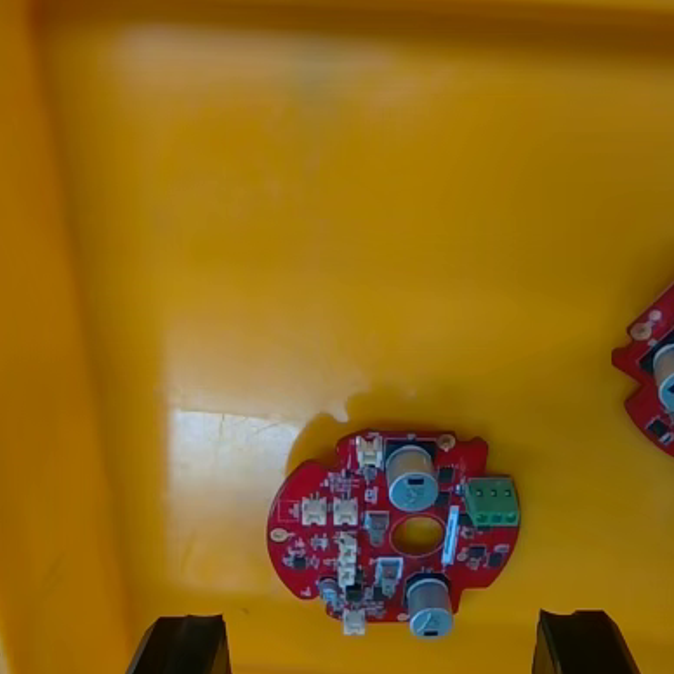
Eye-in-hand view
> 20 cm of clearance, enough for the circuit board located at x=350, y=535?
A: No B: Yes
B
